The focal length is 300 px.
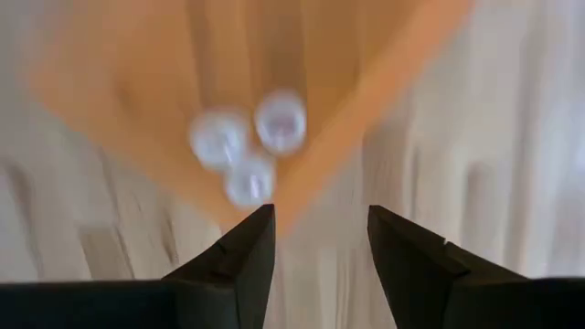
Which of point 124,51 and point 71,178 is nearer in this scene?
point 124,51

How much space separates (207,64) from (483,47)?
220 millimetres

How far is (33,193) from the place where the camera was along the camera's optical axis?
0.251 metres

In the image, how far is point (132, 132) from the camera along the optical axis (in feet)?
0.791

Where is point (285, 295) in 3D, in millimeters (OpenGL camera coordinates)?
(-11, -126, -285)

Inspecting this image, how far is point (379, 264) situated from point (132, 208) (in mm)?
236

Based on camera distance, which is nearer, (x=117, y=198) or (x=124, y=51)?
(x=124, y=51)

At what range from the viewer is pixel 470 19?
0.753ft

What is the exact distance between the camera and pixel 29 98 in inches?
9.13

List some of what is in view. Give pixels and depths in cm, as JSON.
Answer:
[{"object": "basket", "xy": [120, 64], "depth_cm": 22.8}]

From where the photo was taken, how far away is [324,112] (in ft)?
0.796

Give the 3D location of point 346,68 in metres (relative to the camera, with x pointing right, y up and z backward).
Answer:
(0.040, 0.076, -0.235)

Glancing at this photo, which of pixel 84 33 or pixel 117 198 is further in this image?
pixel 117 198

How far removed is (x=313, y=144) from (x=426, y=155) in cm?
9.9

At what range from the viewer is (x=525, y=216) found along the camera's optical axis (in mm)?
273

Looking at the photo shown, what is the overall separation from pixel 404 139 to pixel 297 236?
0.127 metres

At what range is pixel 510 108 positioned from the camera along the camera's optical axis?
0.248 meters

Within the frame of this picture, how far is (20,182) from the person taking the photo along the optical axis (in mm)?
248
